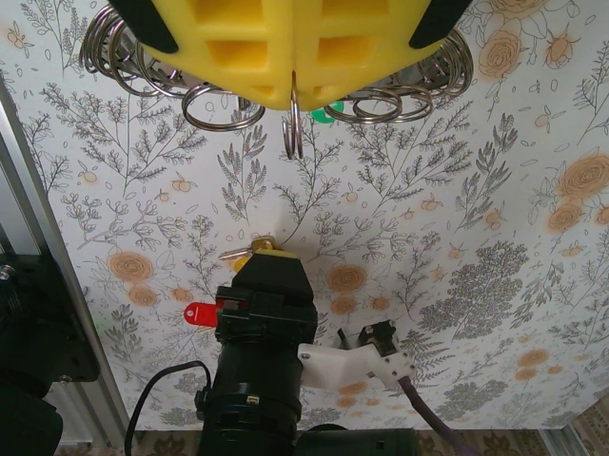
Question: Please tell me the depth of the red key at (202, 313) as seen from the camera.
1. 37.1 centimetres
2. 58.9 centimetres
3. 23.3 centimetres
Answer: 1. 37.1 centimetres

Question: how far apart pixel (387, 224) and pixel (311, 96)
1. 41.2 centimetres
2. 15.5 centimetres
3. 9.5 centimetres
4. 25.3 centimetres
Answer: 4. 25.3 centimetres

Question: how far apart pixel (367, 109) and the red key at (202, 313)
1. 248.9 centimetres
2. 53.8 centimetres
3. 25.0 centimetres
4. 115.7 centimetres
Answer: 3. 25.0 centimetres

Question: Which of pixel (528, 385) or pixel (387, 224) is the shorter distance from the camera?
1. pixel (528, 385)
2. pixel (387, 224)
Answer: 2. pixel (387, 224)

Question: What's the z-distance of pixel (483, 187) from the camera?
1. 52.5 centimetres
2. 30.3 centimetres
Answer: 2. 30.3 centimetres

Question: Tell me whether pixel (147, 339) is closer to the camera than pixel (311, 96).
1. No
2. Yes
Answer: 1. No

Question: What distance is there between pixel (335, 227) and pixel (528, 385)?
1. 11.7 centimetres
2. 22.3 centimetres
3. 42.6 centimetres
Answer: 3. 42.6 centimetres

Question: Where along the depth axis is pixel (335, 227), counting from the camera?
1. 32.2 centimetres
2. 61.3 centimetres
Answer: 1. 32.2 centimetres

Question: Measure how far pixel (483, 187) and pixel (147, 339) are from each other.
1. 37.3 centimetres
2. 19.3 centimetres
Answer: 1. 37.3 centimetres

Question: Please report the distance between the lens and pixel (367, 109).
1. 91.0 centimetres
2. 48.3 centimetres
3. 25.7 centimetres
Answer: 3. 25.7 centimetres

